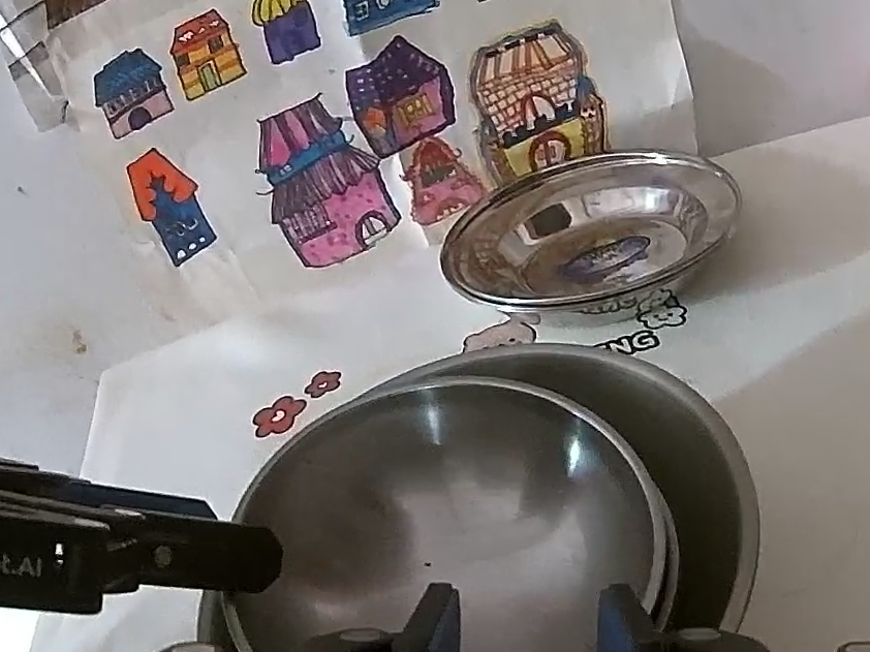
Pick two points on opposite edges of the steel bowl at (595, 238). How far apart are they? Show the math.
True size ~ 16.1 cm
Edge pixels: (442, 270), (739, 210)
Size in pixels = sqrt((739 - 442)**2 + (270 - 210)**2) = 303 px
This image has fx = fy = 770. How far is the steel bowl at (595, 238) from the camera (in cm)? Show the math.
Depth = focal length * true size / size in pixels = 770 * 16.1 / 303 = 40.9 cm
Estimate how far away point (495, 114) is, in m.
0.457
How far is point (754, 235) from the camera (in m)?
0.412
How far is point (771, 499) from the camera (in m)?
0.282
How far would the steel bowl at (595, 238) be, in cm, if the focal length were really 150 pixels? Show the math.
Depth = focal length * true size / size in pixels = 150 * 16.1 / 303 = 8.0 cm
